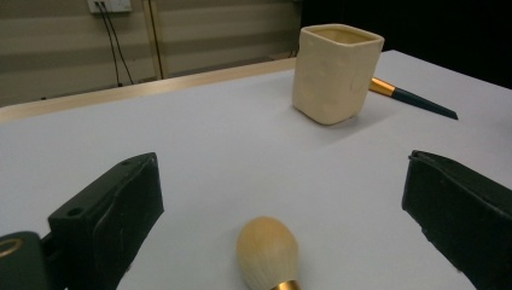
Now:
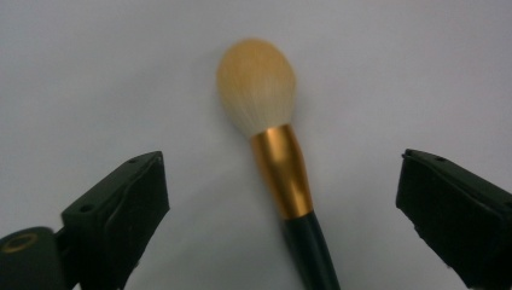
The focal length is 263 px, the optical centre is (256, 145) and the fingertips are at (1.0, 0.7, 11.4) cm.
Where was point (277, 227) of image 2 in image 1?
out of view
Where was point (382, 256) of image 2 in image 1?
out of view
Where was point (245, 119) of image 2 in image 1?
[260, 277]
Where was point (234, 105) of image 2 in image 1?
[250, 264]
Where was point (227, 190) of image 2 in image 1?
out of view
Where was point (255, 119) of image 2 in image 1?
[268, 275]
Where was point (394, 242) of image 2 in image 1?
out of view
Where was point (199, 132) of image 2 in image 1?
out of view
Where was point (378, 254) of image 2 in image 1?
out of view
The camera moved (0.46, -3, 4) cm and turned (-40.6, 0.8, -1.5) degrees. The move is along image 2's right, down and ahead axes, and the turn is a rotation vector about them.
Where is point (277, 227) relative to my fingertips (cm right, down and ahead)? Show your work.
Match in image 1: out of view, so can't triangulate
Estimated depth ~ 15.3 cm
Right of the camera = (x - centre x) * depth / focal length = (277 - 256) * 15.3 / 263 = 1.2 cm
Down from the camera = (y - centre y) * depth / focal length = (227 - 145) * 15.3 / 263 = 4.8 cm
From the fingertips = (right, down, depth) - fingertips = (1.2, 4.8, 15.3) - (1.0, 0.7, 11.4) = (0.2, 4.1, 3.9) cm
Would closing now pinch that exact spot? no
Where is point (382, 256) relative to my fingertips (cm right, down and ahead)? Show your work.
Match in image 1: out of view, so can't triangulate
Estimated depth ~ 15.5 cm
Right of the camera = (x - centre x) * depth / focal length = (382 - 256) * 15.5 / 263 = 7.4 cm
Down from the camera = (y - centre y) * depth / focal length = (256 - 145) * 15.5 / 263 = 6.5 cm
From the fingertips = (right, down, depth) - fingertips = (7.4, 6.5, 15.5) - (1.0, 0.7, 11.4) = (6.4, 5.8, 4.1) cm
Would closing now pinch that exact spot? no
